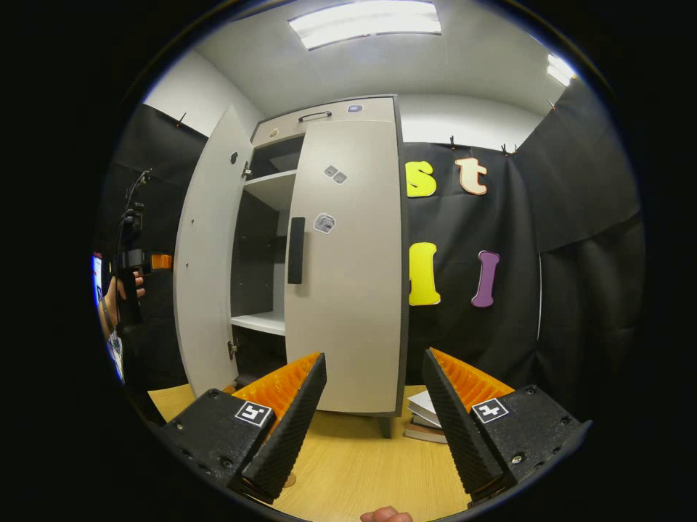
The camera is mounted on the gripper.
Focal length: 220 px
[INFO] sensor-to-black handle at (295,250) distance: 16.8 inches.
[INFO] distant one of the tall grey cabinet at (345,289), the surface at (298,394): The tall grey cabinet at (345,289).
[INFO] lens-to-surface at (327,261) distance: 16.6 inches.
